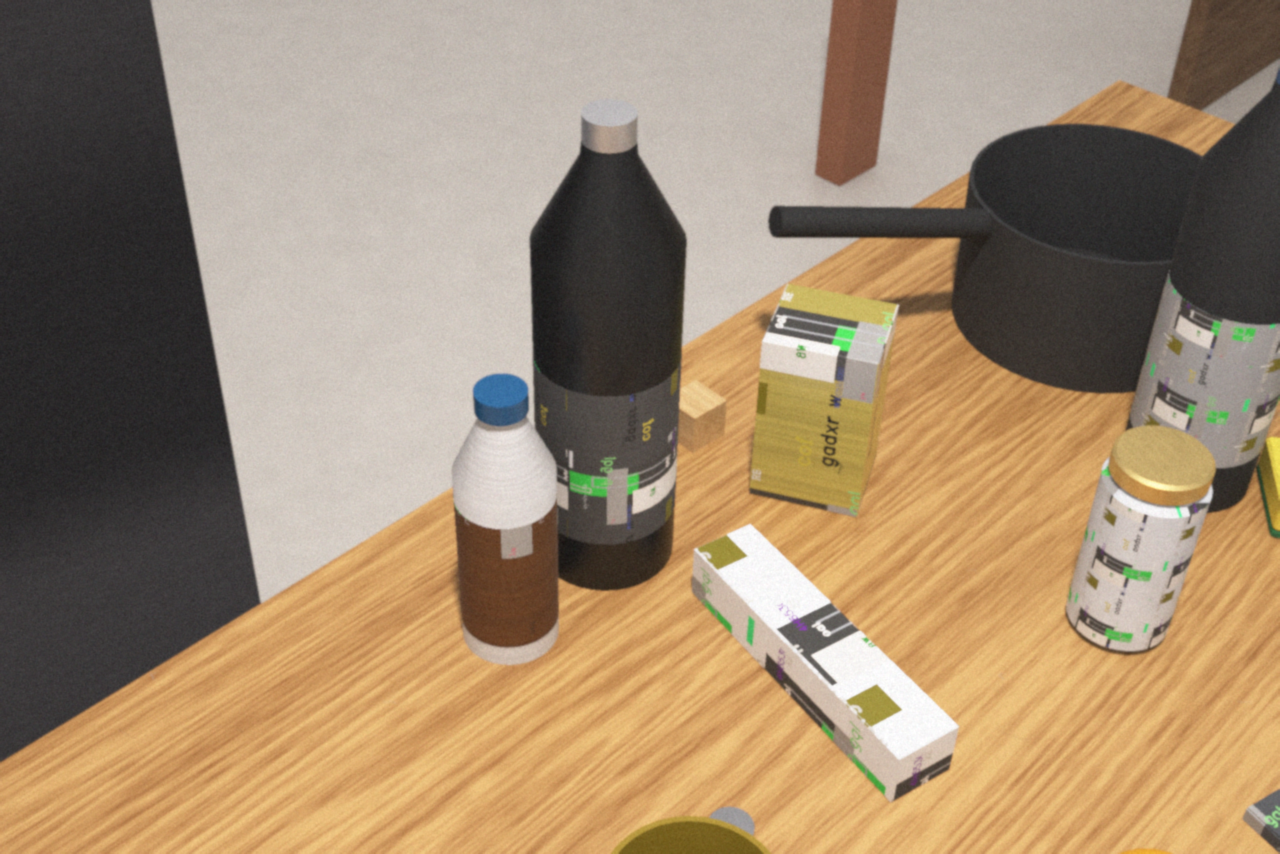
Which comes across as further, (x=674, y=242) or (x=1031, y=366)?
(x=1031, y=366)

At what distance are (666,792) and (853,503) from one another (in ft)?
0.858

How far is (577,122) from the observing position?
3054 millimetres

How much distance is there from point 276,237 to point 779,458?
6.044 ft

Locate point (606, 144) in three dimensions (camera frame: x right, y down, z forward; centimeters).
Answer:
(-1.8, -14.8, 84.1)

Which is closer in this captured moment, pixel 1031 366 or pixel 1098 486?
pixel 1098 486

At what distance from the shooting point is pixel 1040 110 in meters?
3.130

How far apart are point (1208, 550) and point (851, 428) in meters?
0.251

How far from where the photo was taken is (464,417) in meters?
2.355

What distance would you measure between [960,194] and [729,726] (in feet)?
2.102

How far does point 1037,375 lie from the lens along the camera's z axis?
3.876 feet

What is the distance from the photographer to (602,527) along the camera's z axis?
974 mm

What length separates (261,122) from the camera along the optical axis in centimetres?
302.9

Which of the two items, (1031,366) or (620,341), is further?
(1031,366)

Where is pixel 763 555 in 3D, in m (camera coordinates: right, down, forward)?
(0.076, 0.079, 0.980)

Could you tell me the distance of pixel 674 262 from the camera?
87.7 centimetres

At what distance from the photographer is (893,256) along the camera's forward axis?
1314 millimetres
